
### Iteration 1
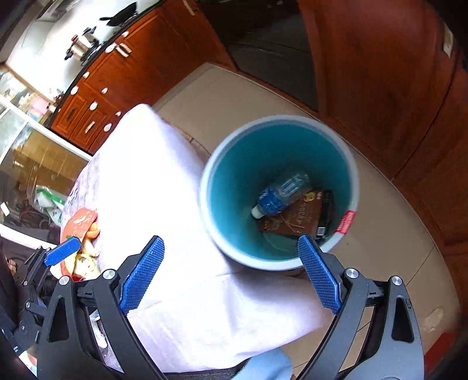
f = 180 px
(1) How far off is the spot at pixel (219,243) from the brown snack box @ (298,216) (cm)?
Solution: 19.5 centimeters
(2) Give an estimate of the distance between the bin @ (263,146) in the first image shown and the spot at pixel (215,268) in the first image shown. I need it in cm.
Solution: 22.1 centimeters

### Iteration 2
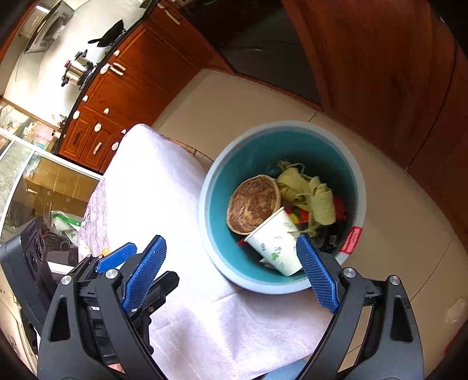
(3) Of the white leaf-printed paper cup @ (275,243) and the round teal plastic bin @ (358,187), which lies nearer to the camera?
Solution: the round teal plastic bin
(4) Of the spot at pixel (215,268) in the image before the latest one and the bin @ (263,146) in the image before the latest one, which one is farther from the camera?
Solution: the bin @ (263,146) in the image before the latest one
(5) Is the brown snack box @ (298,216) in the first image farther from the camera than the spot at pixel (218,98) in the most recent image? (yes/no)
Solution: no
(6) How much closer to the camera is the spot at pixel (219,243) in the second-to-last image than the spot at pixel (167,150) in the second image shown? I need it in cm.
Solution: 20.5 centimeters
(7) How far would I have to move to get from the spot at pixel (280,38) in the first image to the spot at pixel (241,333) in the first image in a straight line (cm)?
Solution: 69.1 centimeters
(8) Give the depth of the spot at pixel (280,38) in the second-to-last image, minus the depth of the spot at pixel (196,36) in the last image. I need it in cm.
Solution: -28.8 centimeters
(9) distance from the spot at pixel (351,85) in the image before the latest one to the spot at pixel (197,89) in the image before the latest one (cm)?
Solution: 108.8 centimeters
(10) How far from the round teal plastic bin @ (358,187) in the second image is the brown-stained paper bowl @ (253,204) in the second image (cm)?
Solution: 19.0 centimeters
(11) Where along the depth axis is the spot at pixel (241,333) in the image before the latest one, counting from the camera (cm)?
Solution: 14.7 centimeters
